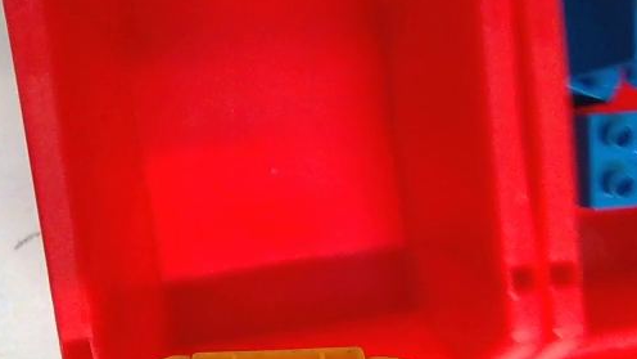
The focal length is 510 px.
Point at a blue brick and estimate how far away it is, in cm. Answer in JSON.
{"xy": [629, 165], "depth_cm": 16.5}
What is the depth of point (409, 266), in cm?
19.8
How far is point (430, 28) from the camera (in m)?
0.15
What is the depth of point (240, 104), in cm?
19.3
